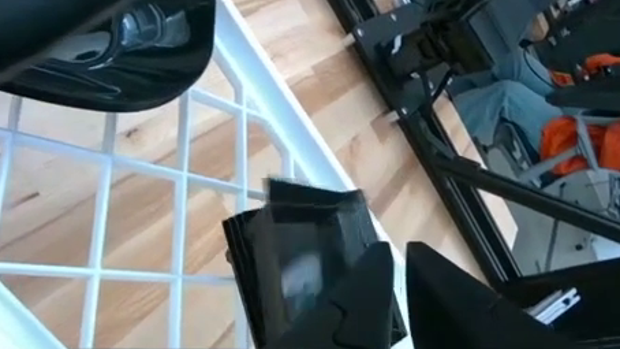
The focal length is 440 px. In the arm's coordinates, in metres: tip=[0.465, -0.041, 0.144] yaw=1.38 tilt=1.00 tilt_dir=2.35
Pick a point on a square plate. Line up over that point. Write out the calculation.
Square plate: pixel (310, 251)
Going straight down, the gripper lands at: (296, 293)
Error right in the picture ~ 0.005 m
Error up in the picture ~ 0.015 m
Picture right, in the arm's axes = (cos(yaw), sin(yaw)) = (cos(1.38), sin(1.38)) = (0.190, 0.982)
Picture up, in the arm's axes = (-sin(yaw), cos(yaw)) = (-0.982, 0.190)
Move = error right * picture right + error up * picture up = 0.005 * (0.190, 0.982) + 0.015 * (-0.982, 0.190) = (-0.014, 0.008) m
Target = tip + move = (0.465, -0.041) + (-0.014, 0.008) = (0.451, -0.033) m
Length of the move = sqrt((-0.014)**2 + 0.008**2) = 0.016 m
Lined up before the move (within 0.02 m)? 0.016 < 0.02, so yes
